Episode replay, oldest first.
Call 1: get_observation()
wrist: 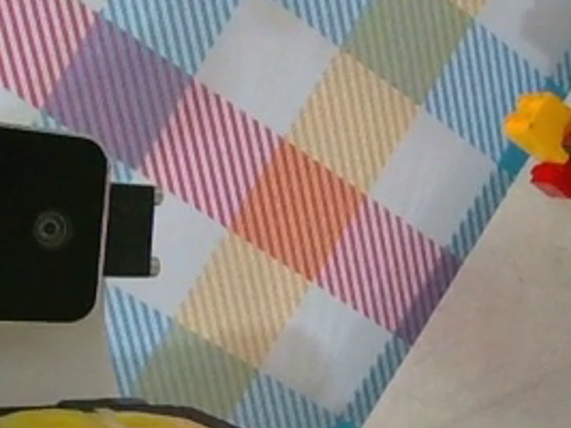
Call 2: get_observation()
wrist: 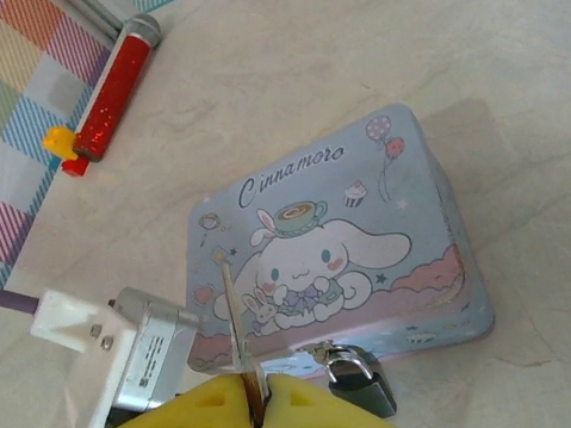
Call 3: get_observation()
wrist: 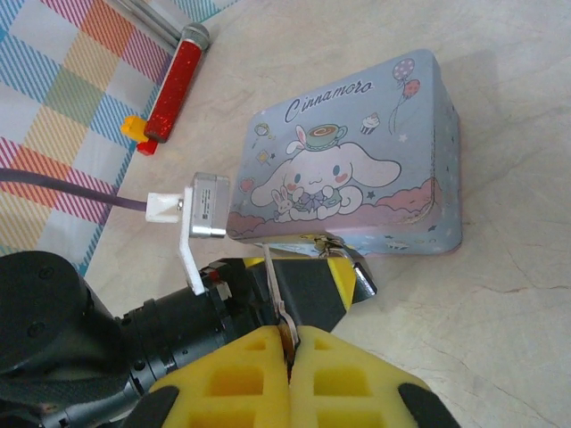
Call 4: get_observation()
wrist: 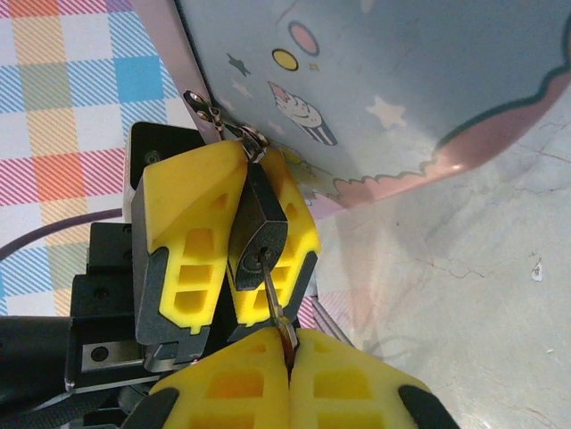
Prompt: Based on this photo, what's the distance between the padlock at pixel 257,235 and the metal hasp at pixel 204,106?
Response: roughly 51 millimetres

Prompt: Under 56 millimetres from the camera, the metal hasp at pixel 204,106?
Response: No.

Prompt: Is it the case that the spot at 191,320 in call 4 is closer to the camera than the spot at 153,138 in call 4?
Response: Yes.

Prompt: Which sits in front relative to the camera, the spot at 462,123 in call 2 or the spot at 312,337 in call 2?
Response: Should be the spot at 312,337 in call 2.

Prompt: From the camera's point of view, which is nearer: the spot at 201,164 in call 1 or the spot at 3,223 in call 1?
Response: The spot at 3,223 in call 1, it seems.

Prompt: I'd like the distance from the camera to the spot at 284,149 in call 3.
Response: Close to 291 millimetres.

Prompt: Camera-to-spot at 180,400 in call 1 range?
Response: 691 millimetres from the camera.

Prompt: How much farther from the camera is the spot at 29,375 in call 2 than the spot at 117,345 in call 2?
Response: It's 337 millimetres deeper.

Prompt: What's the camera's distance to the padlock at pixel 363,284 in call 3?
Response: 257 millimetres or so.

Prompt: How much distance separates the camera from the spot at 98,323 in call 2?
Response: That's 187 millimetres.

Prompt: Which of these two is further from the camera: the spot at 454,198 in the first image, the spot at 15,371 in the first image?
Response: The farther one is the spot at 454,198 in the first image.

